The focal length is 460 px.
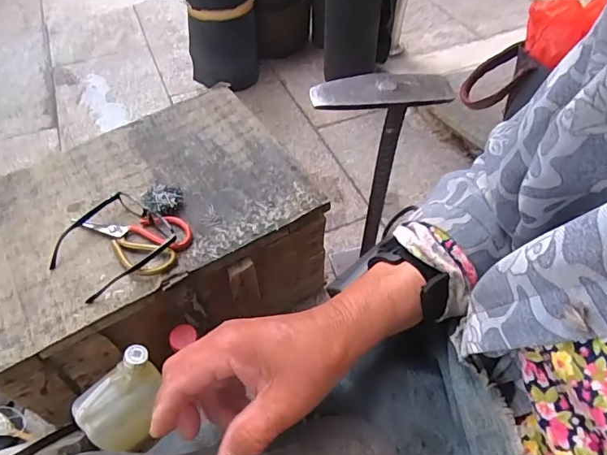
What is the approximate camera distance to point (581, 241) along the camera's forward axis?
0.641ft

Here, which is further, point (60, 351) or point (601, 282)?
point (60, 351)

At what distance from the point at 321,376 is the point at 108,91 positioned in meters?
1.090

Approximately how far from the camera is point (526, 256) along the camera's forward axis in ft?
0.724

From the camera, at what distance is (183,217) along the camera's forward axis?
0.645 meters

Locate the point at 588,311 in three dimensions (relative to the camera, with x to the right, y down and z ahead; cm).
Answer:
(11.6, 3.4, 19.9)

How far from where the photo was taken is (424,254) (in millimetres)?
307

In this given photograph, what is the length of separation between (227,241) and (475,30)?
100.1 centimetres

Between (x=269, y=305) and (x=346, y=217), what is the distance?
0.256 metres

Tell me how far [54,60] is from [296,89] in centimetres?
71.1

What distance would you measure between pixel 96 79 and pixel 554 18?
1.017 m

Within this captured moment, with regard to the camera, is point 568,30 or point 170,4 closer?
point 568,30

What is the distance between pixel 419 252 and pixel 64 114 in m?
1.100

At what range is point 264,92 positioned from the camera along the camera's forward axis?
44.20 inches

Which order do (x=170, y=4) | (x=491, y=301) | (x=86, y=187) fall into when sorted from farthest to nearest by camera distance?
1. (x=170, y=4)
2. (x=86, y=187)
3. (x=491, y=301)

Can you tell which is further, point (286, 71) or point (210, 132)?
point (286, 71)

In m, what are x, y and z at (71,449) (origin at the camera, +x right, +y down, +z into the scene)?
(-0.314, 0.302, 0.601)

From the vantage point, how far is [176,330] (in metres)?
0.624

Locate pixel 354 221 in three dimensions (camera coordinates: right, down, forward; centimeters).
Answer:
(9.8, -1.2, 91.4)

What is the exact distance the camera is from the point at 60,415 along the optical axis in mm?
640

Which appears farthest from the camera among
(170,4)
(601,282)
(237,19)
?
(170,4)

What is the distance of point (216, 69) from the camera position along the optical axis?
1.121 metres

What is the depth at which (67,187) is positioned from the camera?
0.687 metres
